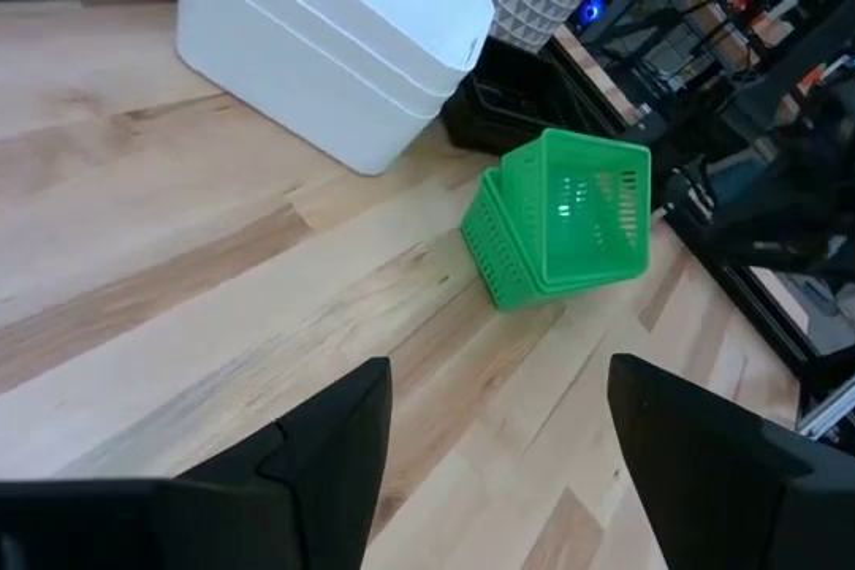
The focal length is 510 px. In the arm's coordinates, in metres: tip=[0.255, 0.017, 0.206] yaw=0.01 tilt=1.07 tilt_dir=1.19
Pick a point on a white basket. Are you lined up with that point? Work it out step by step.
White basket: pixel (238, 46)
Spot straight below the gripper: (230, 528)
Offset right in the picture ≈ -0.078 m
Offset up in the picture ≈ 0.291 m
Picture right, in the arm's axes = (cos(yaw), sin(yaw)) = (cos(0.01), sin(0.01)) = (1.000, 0.010)
Picture up, in the arm's axes = (-sin(yaw), cos(yaw)) = (-0.010, 1.000)
Move = offset right × picture right + offset up × picture up = -0.078 × (1.000, 0.010) + 0.291 × (-0.010, 1.000) = (-0.081, 0.290) m
New position = tip + move = (0.255, 0.017) + (-0.081, 0.290) = (0.174, 0.307) m
Length of the move = √((-0.081)² + 0.290²) = 0.301 m
Lined up (within 0.02 m)? 0.301 ≥ 0.02, so no
